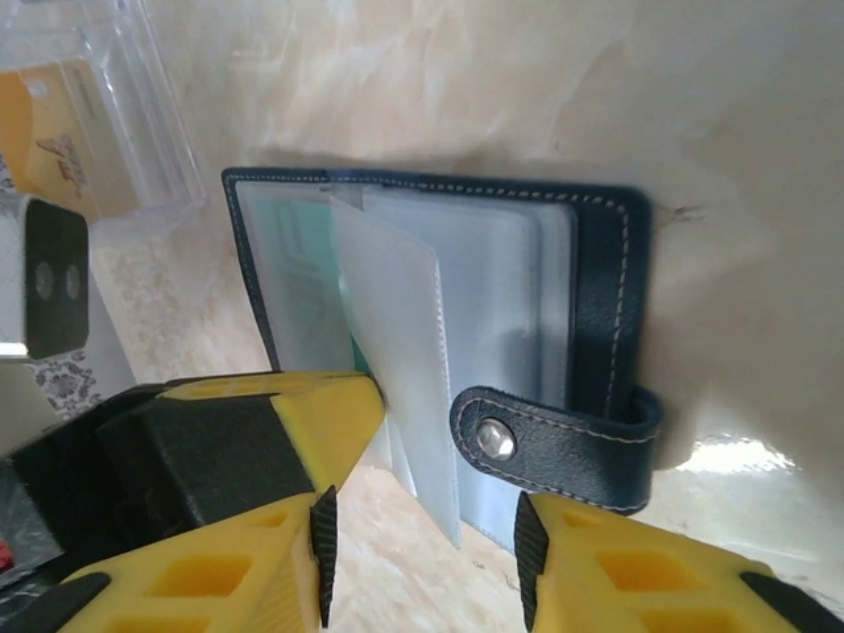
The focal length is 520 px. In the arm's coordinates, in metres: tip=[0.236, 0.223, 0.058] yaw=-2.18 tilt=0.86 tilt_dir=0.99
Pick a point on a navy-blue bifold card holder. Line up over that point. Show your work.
Navy-blue bifold card holder: at (484, 296)
Where the gripper would land: (524, 450)
Gap right in the image ≈ -0.025 m
Gap up in the image ≈ 0.024 m
Image right, in the arm's axes = (cos(yaw), sin(yaw)) = (cos(-2.18), sin(-2.18)) = (-0.572, -0.820)
Image up, in the arm's axes = (-sin(yaw), cos(yaw)) = (0.820, -0.572)
Move = gap right × image right + gap up × image up = -0.025 × (-0.572, -0.820) + 0.024 × (0.820, -0.572) = (0.034, 0.007) m
New position = tip + move = (0.236, 0.223) + (0.034, 0.007) = (0.270, 0.230) m
Length of the move = √(0.034² + 0.007²) = 0.035 m
Lined up before the move (within 0.02 m)? 0.035 ≥ 0.02, so no
